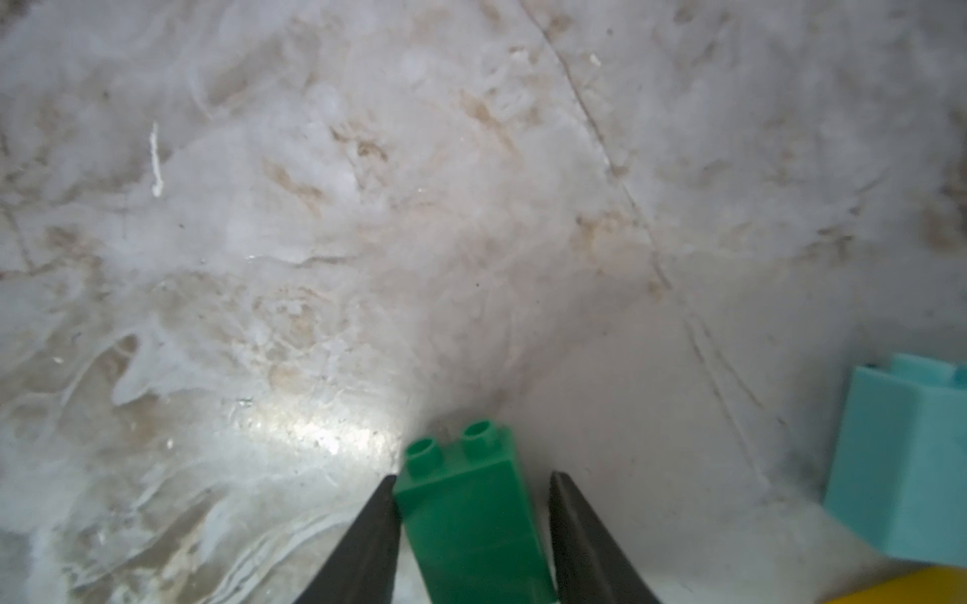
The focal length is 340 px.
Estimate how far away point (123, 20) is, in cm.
8.9
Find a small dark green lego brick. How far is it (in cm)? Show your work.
Position in the image: (466, 502)
Opposite edges: (409, 542), (532, 507)
Apparent size = √((532 - 409)² + (542 - 507)²) = 128 px
Actual size ≈ 3.2 cm
Depth = focal length · actual size / apparent size = 340 · 3.2 / 128 = 8.5 cm
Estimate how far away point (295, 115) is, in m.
0.090
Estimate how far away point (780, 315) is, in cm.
8.9
